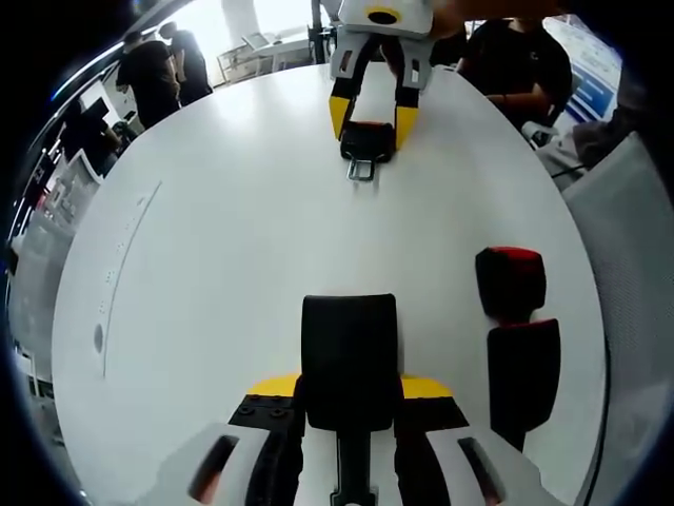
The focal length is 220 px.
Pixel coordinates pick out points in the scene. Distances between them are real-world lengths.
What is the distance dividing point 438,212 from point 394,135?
3.64 inches

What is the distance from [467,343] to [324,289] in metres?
0.103

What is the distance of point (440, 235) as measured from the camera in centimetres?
16.0

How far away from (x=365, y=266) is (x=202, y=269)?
5.40 inches

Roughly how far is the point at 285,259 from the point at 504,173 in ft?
0.806

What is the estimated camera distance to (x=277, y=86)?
325 millimetres

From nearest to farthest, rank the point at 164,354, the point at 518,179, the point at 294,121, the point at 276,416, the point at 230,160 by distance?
1. the point at 276,416
2. the point at 164,354
3. the point at 518,179
4. the point at 230,160
5. the point at 294,121

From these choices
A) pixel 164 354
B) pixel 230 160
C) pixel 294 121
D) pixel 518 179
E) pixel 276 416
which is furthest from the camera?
pixel 294 121

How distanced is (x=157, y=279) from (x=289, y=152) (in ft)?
0.634

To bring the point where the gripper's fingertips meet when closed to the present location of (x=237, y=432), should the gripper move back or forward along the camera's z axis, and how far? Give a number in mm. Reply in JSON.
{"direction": "back", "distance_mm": 65}

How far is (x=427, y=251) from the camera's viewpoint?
15.6cm

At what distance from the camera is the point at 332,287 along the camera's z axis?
150mm

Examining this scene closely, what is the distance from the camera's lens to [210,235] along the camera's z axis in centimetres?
17.6

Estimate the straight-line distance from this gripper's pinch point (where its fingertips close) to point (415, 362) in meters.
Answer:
0.040

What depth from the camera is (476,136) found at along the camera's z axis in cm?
21.7

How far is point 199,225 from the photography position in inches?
7.20

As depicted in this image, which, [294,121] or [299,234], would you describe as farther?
[294,121]

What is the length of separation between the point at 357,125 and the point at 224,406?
0.270 m

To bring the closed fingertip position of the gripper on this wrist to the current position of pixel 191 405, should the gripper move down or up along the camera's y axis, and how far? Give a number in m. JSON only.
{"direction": "down", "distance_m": 0.047}

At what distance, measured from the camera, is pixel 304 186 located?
0.189 m

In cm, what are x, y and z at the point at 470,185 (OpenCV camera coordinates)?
(11.8, -8.1, 18.1)

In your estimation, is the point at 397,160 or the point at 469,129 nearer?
the point at 397,160

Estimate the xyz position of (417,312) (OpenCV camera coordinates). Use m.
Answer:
(0.045, 0.028, 0.139)

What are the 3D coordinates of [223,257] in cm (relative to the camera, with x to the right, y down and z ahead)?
(-10.3, -1.0, 16.6)

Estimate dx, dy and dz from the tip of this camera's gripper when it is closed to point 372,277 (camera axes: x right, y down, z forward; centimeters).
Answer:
(1.3, -5.3, 3.5)

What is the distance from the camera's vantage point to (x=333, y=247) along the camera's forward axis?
6.37 inches
